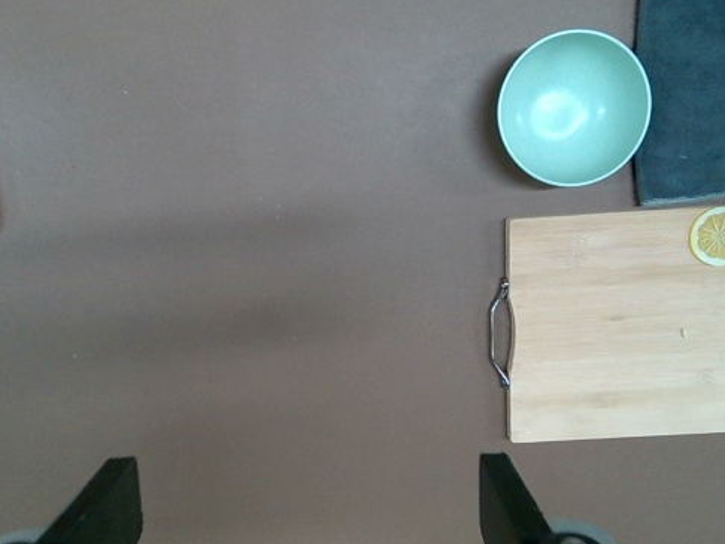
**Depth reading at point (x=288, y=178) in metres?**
0.561 m

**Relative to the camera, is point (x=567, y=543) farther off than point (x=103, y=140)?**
no

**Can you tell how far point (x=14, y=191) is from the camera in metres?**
0.562 m

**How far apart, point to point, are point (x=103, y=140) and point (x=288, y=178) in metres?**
0.184 m

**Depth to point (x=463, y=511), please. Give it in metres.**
0.638 m

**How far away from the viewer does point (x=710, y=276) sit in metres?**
0.574 m

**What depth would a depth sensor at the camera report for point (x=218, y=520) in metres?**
0.640 m

